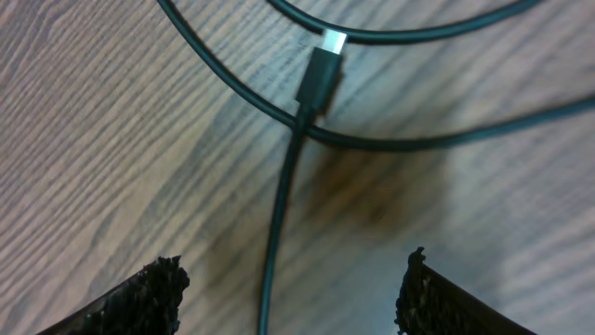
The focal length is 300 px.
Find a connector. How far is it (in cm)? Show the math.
Location: (323, 70)
Edge pixels: (310, 107), (338, 32)
Size in the image = sqrt((338 - 310)**2 + (107 - 32)**2) = 80 px
Actual size ~ 2.7 cm
Depth = focal length * actual size / size in the image = 300 * 2.7 / 80 = 10.1 cm
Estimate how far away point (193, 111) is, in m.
0.132
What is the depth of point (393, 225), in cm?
12.4
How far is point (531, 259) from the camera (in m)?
0.117
